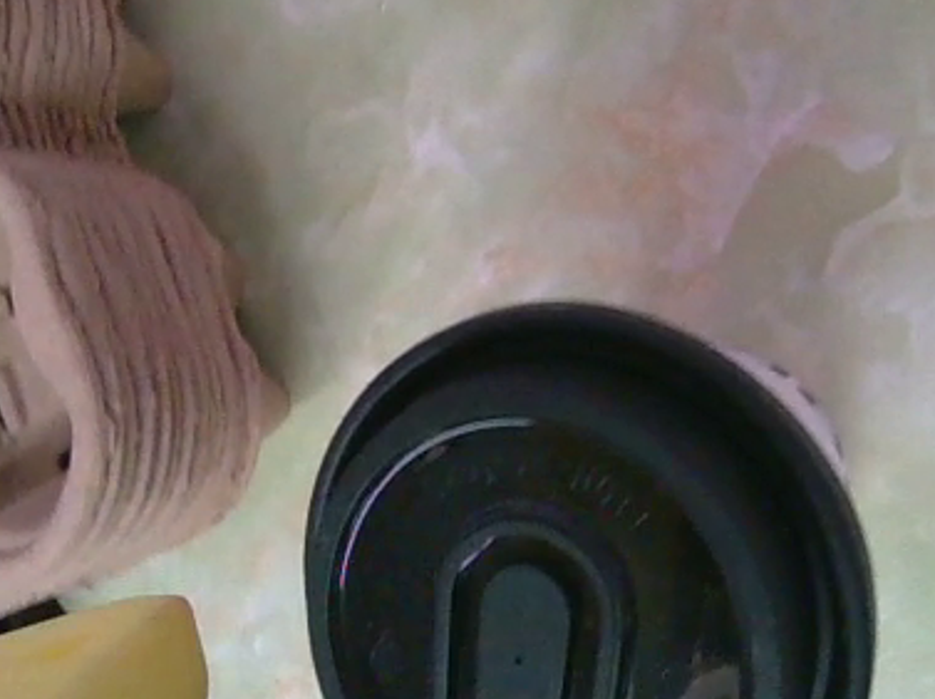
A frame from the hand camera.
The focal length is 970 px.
**Question:** how far left or right do the fingers have to go to be in line with the black lid near (589,581)
**Answer:** Right 0.2 centimetres.

**Question:** Camera distance of the black lid near (589,581)?
**Answer:** 12.5 centimetres.

